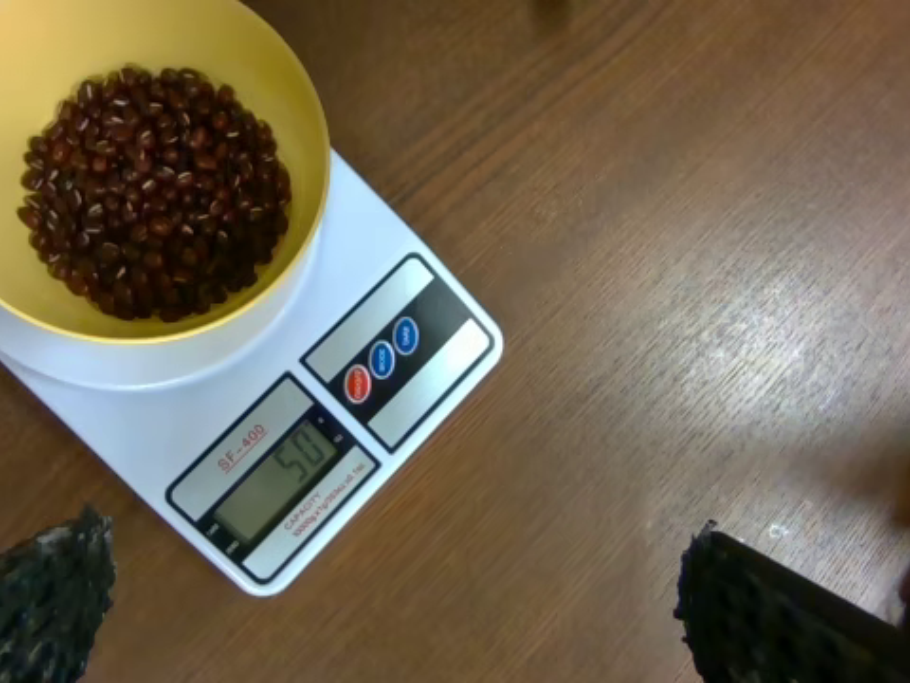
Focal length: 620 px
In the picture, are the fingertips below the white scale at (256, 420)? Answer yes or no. yes
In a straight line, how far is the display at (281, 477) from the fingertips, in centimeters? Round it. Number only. 16
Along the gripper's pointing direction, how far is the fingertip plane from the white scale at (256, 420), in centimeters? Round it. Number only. 14
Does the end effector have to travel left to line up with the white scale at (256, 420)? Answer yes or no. yes
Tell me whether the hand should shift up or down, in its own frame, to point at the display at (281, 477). down
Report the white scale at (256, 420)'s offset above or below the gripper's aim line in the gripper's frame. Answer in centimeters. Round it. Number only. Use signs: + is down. 6
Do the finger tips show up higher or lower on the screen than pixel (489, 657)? higher
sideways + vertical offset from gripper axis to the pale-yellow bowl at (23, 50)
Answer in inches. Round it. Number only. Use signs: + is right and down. -5, -3
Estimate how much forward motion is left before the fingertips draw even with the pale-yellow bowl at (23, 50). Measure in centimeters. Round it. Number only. 15
